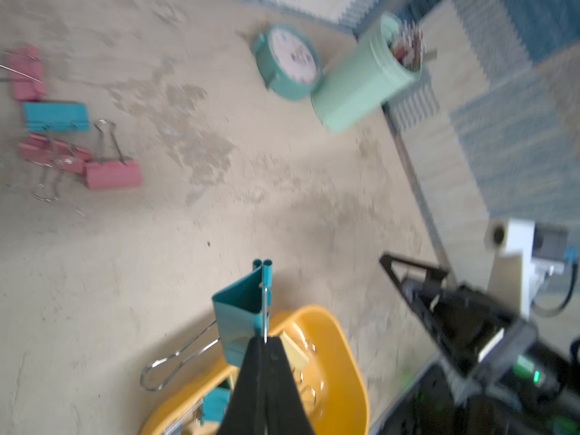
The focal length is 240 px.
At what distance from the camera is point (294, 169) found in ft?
1.373

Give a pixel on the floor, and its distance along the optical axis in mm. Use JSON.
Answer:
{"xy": [194, 226], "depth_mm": 296}

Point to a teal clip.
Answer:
(237, 312)

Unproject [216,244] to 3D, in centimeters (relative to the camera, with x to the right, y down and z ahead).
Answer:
(-9.6, 3.2, 30.8)

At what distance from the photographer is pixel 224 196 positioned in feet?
1.081

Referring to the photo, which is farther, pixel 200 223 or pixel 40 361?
pixel 200 223

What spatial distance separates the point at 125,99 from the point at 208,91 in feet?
0.380

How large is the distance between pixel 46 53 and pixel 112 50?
0.068m

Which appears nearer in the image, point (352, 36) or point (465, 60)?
point (465, 60)

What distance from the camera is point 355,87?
422 millimetres

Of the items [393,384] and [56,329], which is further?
[393,384]

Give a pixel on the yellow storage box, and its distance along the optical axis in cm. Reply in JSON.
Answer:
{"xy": [343, 338], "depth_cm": 31.3}

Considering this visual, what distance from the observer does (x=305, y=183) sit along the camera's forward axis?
1.400 ft

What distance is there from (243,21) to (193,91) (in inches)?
7.95

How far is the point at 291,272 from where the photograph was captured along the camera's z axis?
0.367 meters

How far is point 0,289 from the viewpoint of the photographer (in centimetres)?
18.6

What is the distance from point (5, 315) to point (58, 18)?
0.306 m

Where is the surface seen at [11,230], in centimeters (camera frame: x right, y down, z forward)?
(-25.2, 1.1, 19.7)

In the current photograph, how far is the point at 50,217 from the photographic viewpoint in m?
0.214

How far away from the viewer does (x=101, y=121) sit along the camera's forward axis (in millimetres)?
258
